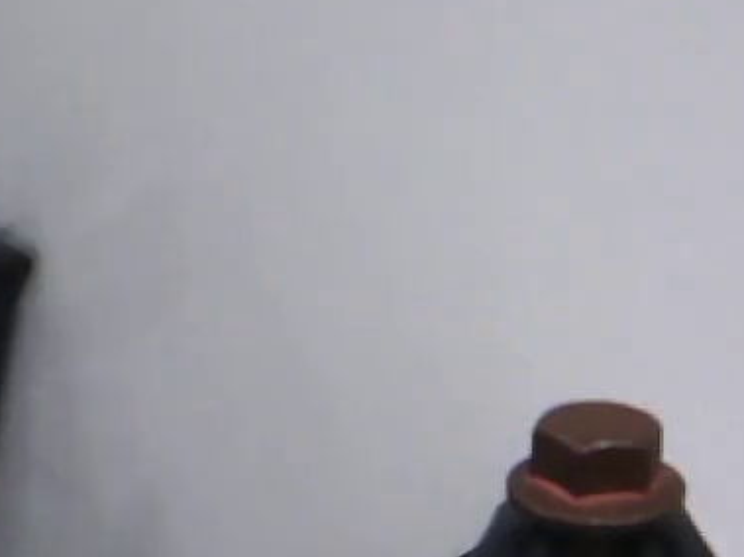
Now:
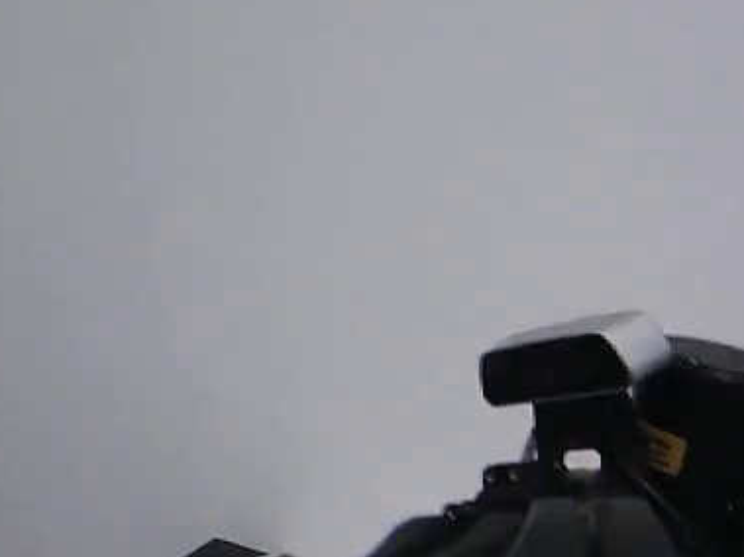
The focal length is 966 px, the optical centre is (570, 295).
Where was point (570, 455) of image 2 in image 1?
moved
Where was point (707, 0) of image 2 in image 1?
out of view
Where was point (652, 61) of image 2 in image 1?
out of view
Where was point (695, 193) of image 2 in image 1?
out of view
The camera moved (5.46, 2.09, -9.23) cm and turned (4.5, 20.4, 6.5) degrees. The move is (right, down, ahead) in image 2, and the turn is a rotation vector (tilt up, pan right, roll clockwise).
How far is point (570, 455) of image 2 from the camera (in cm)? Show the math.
Match in image 1: it moved, so can't triangulate
Estimated depth ≈ 36.2 cm
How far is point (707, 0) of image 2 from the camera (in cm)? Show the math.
Match in image 1: out of view, so can't triangulate
Estimated depth ≈ 65.9 cm
